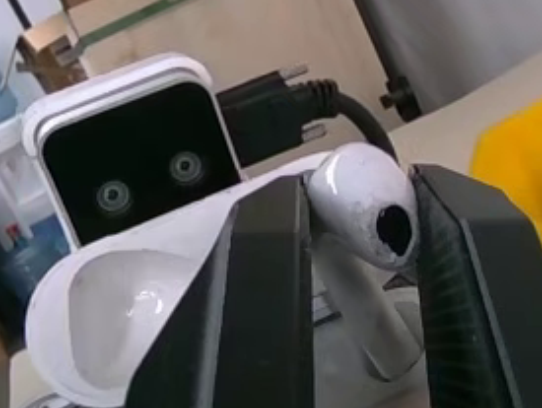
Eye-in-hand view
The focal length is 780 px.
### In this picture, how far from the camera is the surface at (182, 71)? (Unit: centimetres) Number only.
19.5

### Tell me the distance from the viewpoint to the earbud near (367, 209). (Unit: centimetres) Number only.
9.3

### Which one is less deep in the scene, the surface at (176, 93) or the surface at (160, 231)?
surface at (160, 231)

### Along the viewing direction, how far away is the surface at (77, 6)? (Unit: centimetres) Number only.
107.5

